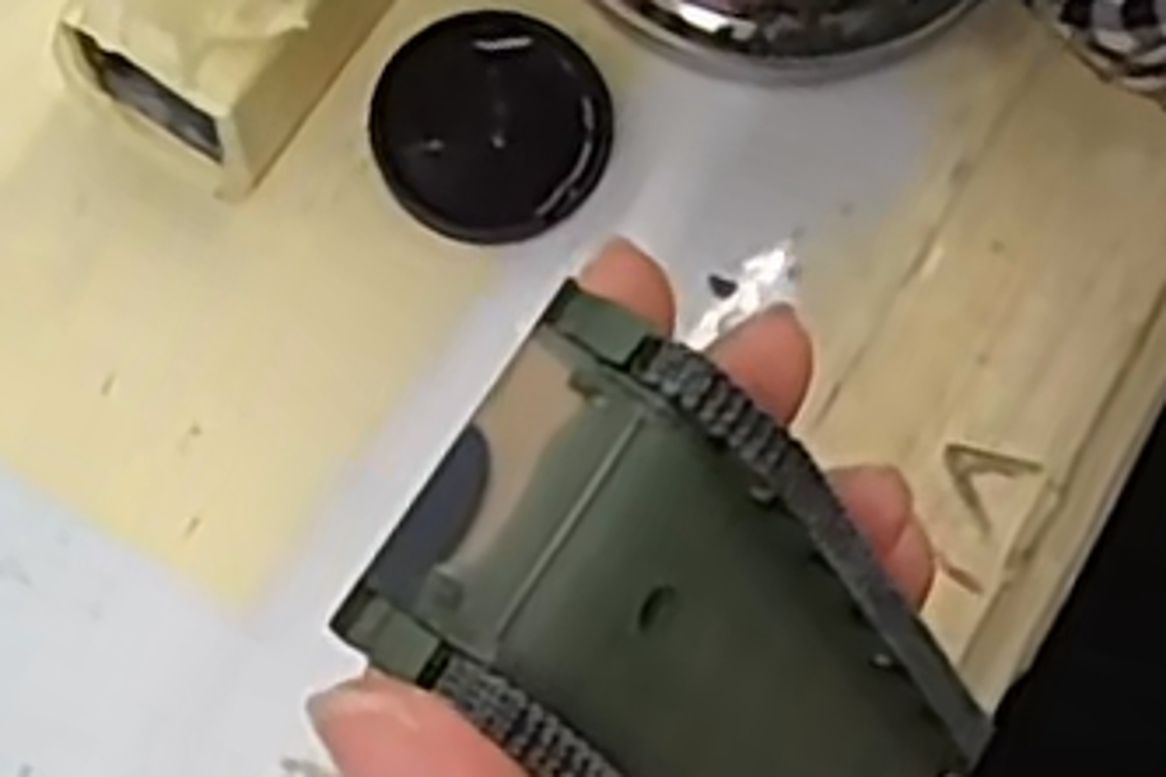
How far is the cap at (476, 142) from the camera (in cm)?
29.9
